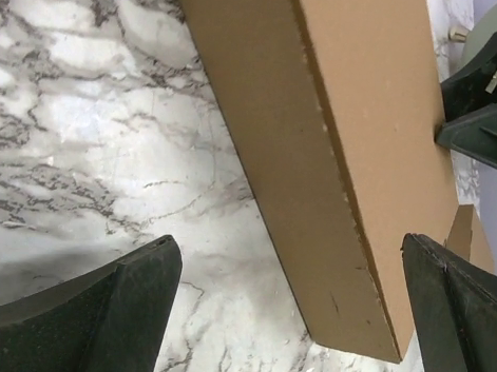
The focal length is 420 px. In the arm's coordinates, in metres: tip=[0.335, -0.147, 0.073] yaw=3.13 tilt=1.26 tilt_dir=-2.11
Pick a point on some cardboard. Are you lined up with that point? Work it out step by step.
Cardboard: pixel (310, 27)
Where the gripper would land if lowered straight down: (174, 241)
Gap right in the picture ≈ 0.007 m
Gap up in the picture ≈ 0.082 m
Picture right, in the arm's axes = (cos(yaw), sin(yaw)) = (cos(3.13), sin(3.13)) = (-1.000, 0.012)
Picture up, in the arm's axes = (-sin(yaw), cos(yaw)) = (-0.012, -1.000)
Move = gap right × picture right + gap up × picture up = 0.007 × (-1.000, 0.012) + 0.082 × (-0.012, -1.000) = (-0.008, -0.082) m
Target = tip + move = (0.335, -0.147) + (-0.008, -0.082) = (0.327, -0.229) m
Length of the move = √((-0.008)² + (-0.082)²) = 0.082 m
Lined up (within 0.02 m)? 0.082 ≥ 0.02, so no
